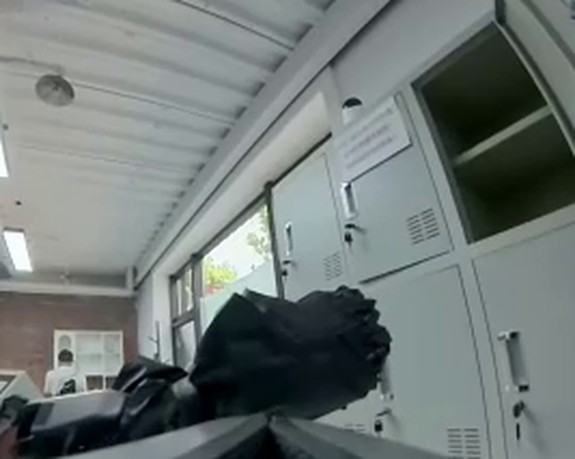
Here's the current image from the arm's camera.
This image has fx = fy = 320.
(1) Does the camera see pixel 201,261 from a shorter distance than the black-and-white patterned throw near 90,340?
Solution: I can't spot any black-and-white patterned throw.
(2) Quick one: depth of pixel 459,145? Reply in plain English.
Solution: 30.7 inches, roughly.
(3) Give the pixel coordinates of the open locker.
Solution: 509,136
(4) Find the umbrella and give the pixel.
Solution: 298,348
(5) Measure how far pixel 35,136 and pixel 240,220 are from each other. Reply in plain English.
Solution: That's roughly 72.0 inches.
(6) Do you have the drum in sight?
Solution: Nope
